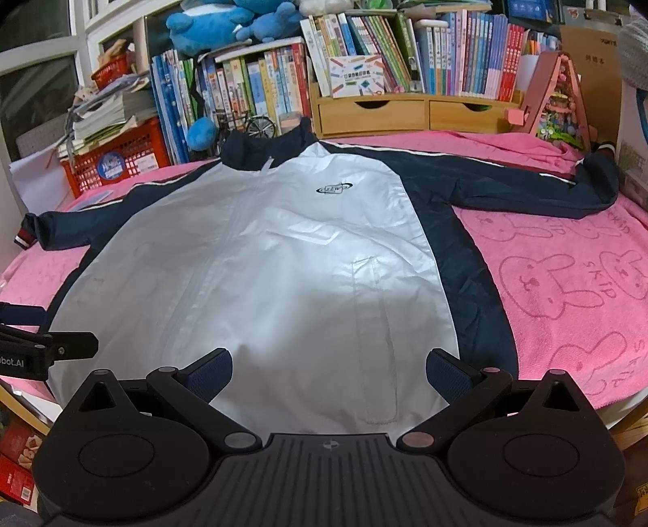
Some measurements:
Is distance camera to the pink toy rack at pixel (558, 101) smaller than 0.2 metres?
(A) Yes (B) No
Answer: (B) No
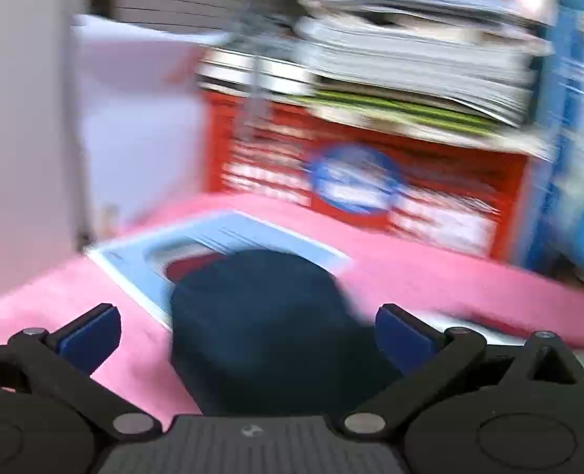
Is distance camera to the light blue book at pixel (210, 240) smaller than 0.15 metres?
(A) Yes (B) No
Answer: (B) No
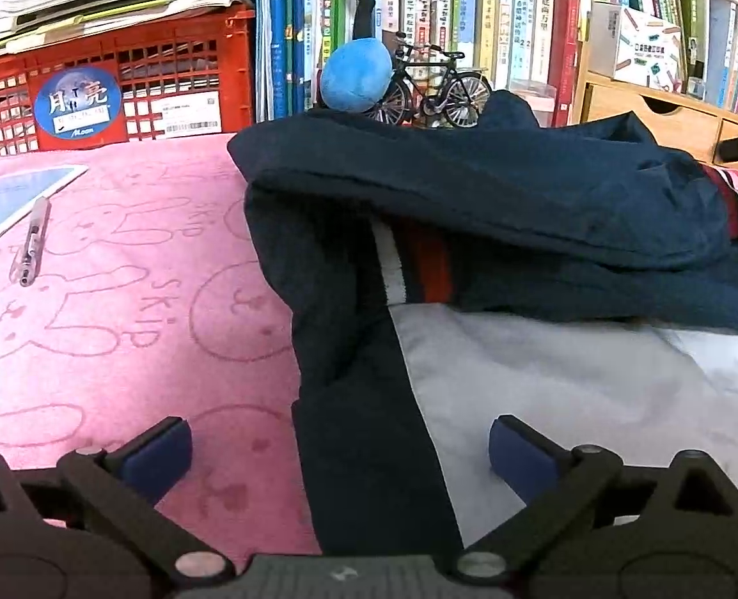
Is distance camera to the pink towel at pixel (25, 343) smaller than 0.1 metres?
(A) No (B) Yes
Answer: (A) No
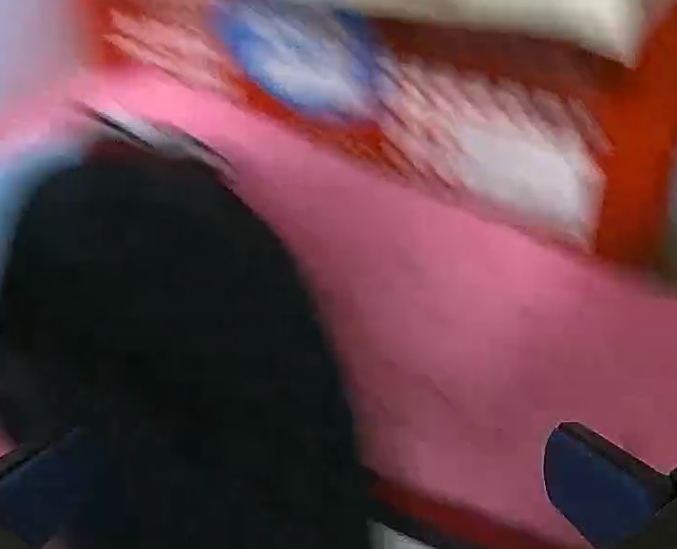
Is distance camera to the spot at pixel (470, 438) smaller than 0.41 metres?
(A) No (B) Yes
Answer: (B) Yes
